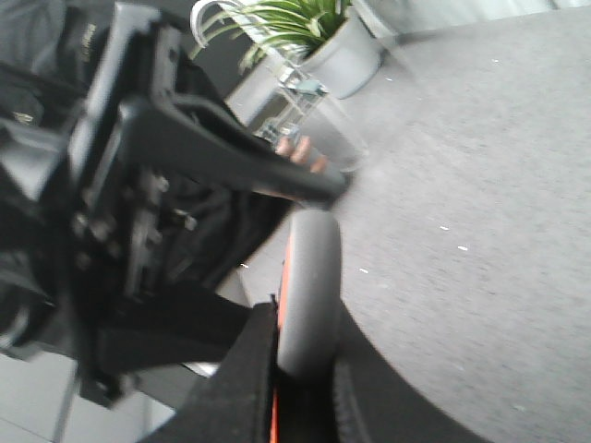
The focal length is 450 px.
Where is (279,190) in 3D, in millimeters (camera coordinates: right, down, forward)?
(-9, -10, 201)

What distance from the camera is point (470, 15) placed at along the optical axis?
0.85 m

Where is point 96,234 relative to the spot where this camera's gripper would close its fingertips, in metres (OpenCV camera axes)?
(-0.076, -0.023, 0.053)

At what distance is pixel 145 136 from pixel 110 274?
2.29 inches

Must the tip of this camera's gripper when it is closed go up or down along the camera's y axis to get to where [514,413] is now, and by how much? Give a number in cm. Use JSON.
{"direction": "down", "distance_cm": 11.8}

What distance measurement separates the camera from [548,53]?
60.7cm

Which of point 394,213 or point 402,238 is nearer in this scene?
point 402,238

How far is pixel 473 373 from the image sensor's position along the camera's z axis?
384mm

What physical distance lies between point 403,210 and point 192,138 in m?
0.47

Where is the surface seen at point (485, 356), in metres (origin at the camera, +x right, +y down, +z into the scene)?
(0.158, 0.123, 0.386)

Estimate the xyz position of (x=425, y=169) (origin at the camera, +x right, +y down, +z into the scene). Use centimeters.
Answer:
(17.7, -6.0, 63.4)

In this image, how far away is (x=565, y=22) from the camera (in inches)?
24.62

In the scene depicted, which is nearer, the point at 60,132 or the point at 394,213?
the point at 60,132

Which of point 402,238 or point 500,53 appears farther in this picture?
point 500,53

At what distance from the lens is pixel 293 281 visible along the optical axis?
0.08 m

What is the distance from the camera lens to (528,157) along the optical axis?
19.92 inches

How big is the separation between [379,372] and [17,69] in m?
0.18

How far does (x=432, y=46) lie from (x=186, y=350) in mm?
875

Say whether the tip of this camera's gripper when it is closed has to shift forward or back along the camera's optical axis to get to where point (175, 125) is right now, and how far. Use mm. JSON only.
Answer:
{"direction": "forward", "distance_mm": 49}

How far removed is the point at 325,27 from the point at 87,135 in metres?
0.91

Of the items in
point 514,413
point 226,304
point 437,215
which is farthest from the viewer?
point 437,215

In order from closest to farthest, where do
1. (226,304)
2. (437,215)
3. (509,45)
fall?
(226,304) < (437,215) < (509,45)

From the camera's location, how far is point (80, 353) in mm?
185

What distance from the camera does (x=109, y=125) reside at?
0.509 feet

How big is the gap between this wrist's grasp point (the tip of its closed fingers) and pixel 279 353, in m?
0.03

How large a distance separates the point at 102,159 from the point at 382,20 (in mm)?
1114

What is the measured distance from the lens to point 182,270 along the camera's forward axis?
0.26 meters
